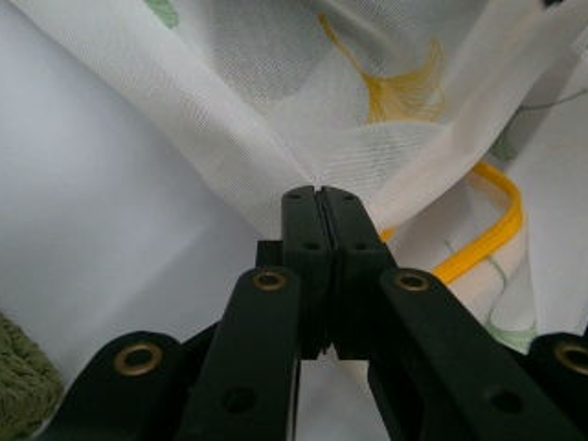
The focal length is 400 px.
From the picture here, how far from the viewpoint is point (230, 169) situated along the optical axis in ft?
0.37

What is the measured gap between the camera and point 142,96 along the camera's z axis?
121 millimetres

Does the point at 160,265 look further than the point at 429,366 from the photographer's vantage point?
Yes

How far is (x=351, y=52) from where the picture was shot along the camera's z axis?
6.33 inches

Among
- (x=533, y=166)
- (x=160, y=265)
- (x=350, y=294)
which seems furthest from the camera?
(x=533, y=166)

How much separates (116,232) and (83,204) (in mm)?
15

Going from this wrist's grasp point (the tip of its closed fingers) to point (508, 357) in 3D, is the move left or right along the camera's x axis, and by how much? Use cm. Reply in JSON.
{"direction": "right", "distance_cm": 2.0}

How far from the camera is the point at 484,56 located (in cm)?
14.5

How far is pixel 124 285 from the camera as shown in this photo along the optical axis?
130 millimetres

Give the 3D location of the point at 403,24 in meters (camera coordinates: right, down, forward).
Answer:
(0.042, -0.076, 0.154)

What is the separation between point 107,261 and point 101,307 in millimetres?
15

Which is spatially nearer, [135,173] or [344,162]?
[344,162]

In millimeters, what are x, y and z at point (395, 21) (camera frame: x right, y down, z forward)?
(39, -77, 154)

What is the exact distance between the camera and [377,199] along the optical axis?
0.12 meters

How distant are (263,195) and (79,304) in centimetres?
6.9

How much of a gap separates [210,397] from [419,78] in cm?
14.6

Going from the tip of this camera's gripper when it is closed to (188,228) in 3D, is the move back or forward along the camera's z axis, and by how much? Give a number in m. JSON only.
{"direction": "forward", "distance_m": 0.028}

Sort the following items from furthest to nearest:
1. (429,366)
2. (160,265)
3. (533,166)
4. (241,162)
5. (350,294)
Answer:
(533,166)
(160,265)
(241,162)
(350,294)
(429,366)

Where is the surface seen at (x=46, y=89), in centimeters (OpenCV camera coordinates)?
(-9.2, -4.9, 14.6)

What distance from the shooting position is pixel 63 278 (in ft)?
0.42

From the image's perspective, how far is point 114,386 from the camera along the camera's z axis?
0.05 meters

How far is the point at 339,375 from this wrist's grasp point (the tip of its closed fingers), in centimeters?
5.2

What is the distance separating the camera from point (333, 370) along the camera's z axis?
0.14 metres

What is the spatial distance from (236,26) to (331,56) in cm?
3.9

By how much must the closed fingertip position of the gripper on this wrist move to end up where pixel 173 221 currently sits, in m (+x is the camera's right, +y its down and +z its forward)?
(-0.051, -0.007, 0.028)

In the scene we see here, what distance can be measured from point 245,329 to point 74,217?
102 mm
